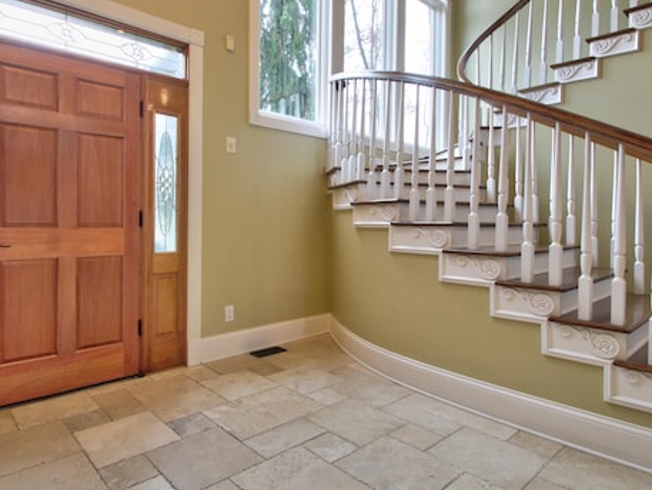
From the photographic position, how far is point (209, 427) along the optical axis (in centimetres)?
217

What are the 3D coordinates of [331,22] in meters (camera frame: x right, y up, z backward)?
(0.04, 2.08, -3.83)

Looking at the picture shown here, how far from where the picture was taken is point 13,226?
7.21 feet

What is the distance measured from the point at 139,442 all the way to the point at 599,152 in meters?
3.63

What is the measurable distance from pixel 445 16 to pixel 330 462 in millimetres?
5306

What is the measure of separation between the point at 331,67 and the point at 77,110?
91.0 inches

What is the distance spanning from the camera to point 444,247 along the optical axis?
2622 mm

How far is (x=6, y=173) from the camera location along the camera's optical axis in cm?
215

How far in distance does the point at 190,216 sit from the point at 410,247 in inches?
60.2

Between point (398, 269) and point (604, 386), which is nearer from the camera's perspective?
point (604, 386)

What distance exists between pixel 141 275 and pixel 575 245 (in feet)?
9.68

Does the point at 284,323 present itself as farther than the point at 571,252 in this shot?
Yes

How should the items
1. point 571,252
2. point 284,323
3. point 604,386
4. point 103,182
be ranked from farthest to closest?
point 284,323, point 571,252, point 103,182, point 604,386

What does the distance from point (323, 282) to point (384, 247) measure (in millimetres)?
1113

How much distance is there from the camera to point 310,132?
3.71 m

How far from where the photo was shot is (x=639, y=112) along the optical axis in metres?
3.22

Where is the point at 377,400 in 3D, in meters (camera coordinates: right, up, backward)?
(0.29, -0.92, -2.60)

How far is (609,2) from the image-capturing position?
3934 mm

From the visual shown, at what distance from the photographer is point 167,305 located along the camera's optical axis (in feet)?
9.48

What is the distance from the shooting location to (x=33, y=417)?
215 centimetres

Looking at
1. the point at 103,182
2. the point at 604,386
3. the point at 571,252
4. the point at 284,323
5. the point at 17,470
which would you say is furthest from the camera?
the point at 284,323

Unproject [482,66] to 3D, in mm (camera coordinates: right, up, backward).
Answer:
(1733, 2013, -4838)
